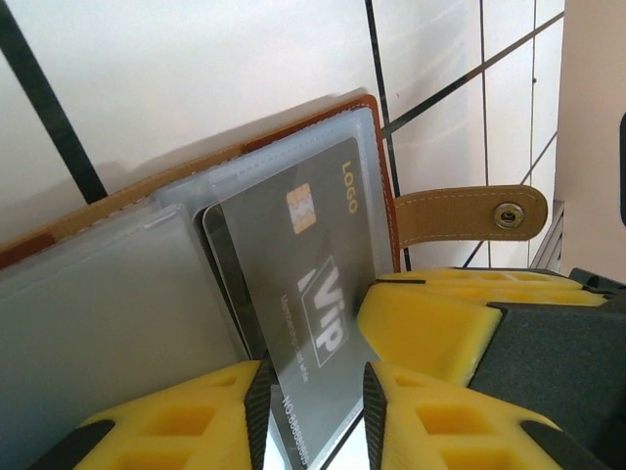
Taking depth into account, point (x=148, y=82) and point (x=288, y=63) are 3.9 cm apart.
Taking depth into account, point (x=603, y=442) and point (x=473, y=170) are 14.8 cm apart.
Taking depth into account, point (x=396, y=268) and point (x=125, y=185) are 9.8 cm apart.
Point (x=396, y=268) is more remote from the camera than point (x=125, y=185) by 6.8 cm.
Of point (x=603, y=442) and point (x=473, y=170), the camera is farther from point (x=473, y=170).
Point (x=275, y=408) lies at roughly 10.2 cm from the camera.
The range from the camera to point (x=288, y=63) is 10.0 cm.
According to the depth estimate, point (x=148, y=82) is 7.4 cm from the camera.
